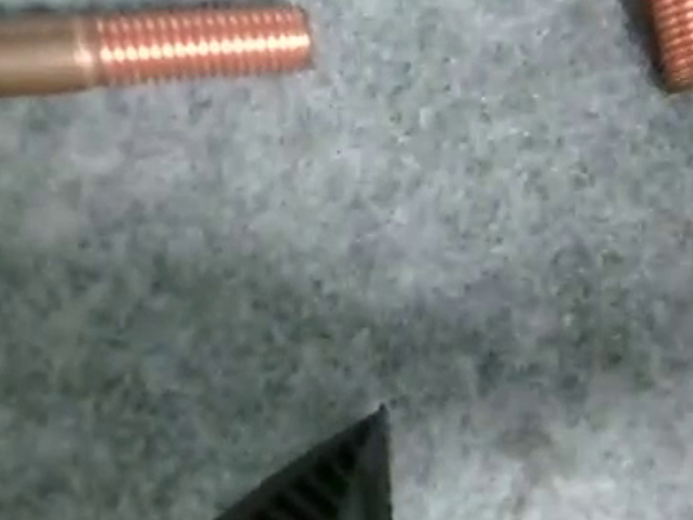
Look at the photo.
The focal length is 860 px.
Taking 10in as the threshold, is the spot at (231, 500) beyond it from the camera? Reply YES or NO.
NO
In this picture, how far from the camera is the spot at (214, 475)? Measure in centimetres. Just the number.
12.2
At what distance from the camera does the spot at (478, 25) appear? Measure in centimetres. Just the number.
12.8
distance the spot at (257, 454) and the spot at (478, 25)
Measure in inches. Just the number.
2.8
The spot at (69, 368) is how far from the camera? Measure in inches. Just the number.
4.8
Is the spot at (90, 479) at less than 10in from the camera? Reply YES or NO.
YES
